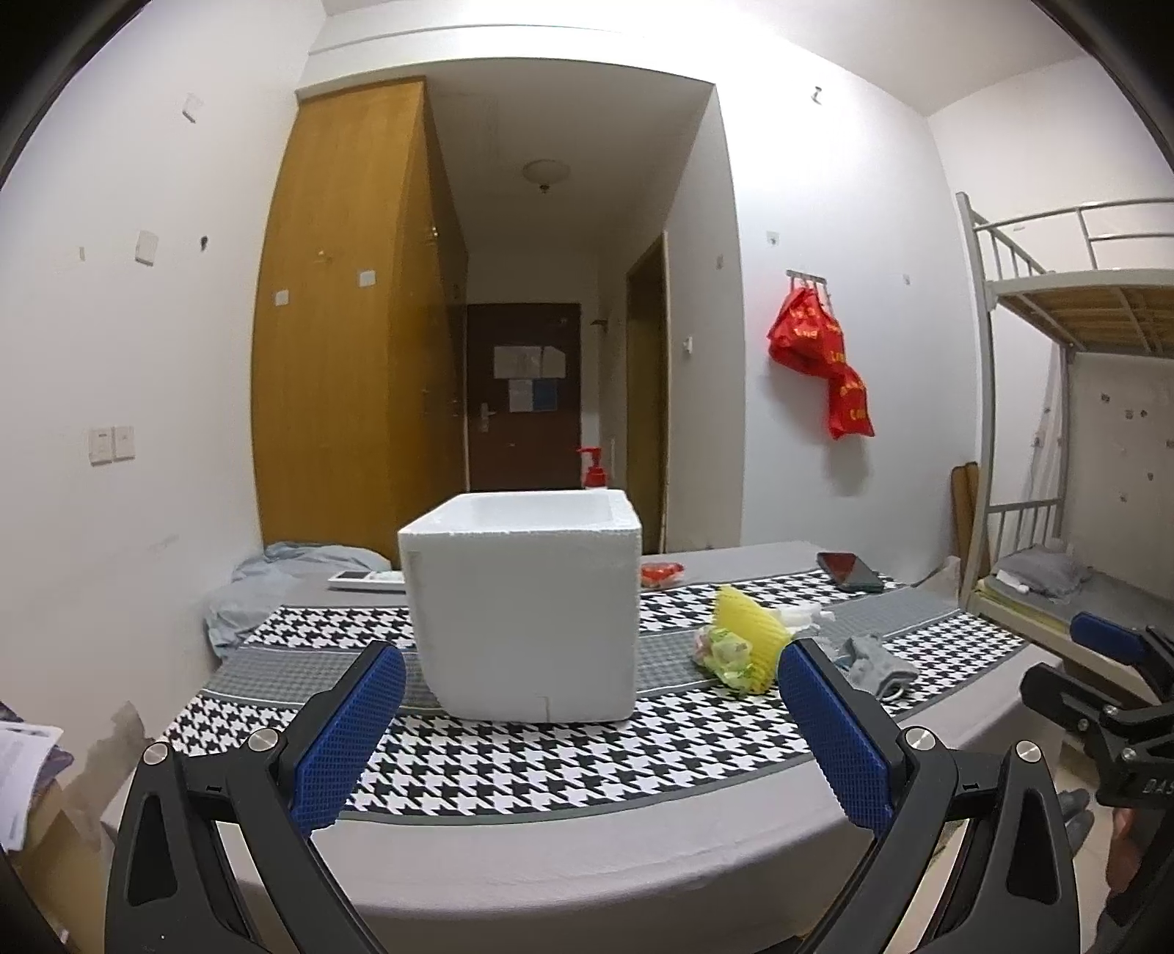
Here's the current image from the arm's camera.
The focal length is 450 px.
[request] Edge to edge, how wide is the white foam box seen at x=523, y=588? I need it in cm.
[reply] Around 17.0 cm across.
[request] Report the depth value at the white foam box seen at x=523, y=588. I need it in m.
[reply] It's roughly 0.317 m from the lens.
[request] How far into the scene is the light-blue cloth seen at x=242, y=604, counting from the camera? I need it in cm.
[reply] I'd estimate 104.6 cm.
